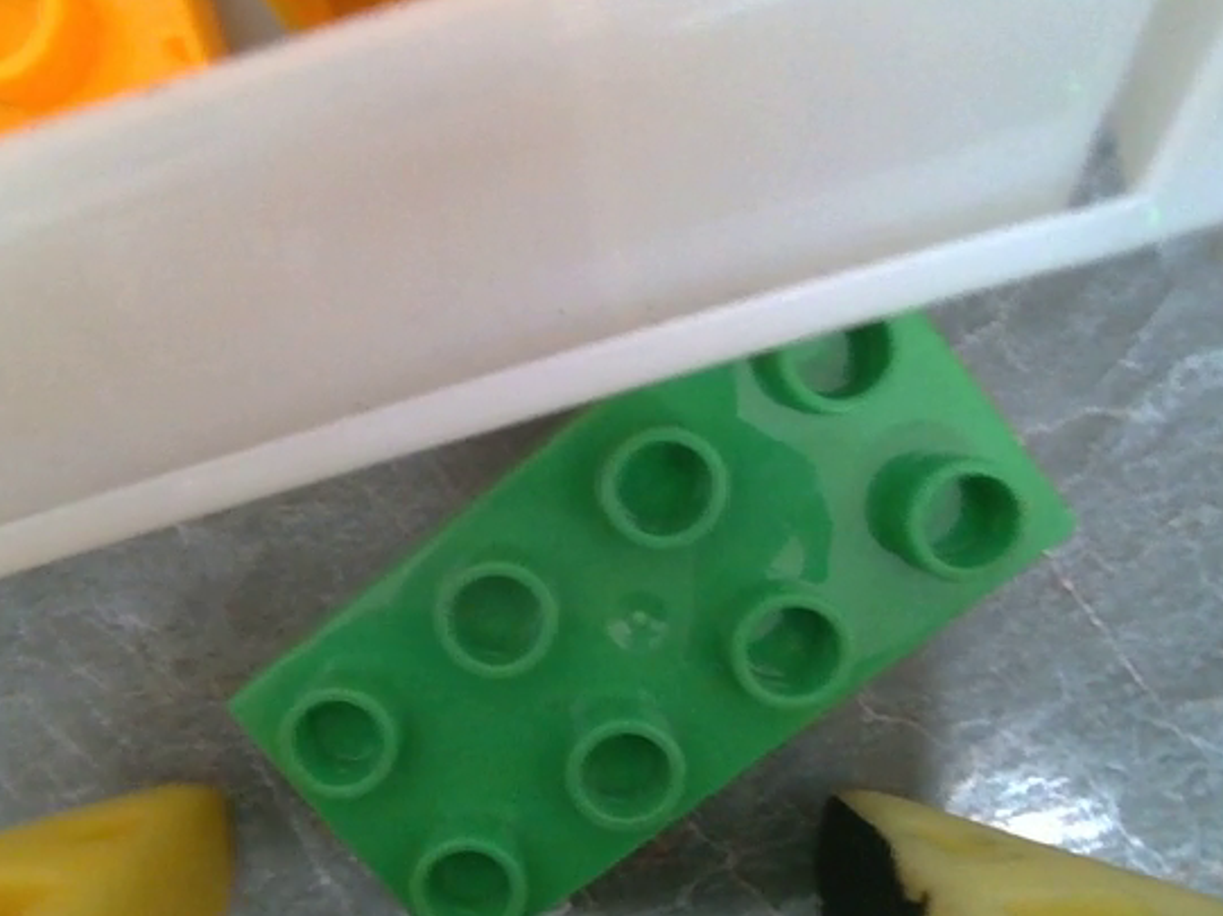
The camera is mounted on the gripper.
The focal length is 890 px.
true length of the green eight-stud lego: 64 millimetres
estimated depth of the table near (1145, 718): 91 millimetres
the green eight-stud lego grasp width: 31 millimetres
